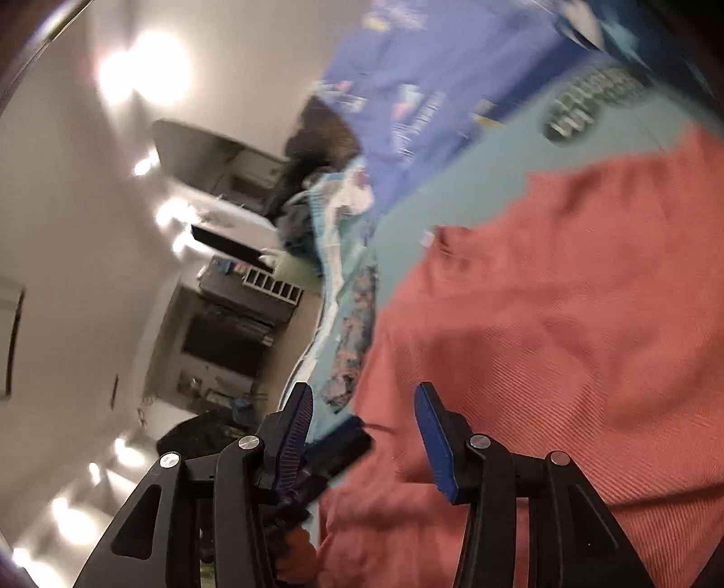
Is the separation between the surface at (297, 405) and the camera under 14 cm? (Y/N)
Y
What depth would a depth sensor at the camera report for the surface at (244, 472) (cm)? Digits only.
6.3
I want to know how far the surface at (374, 296) is from the camera. Answer in cm. Digits only.
57.1
Camera-to-surface at (310, 353) range (cm)? Digits only.
98.5
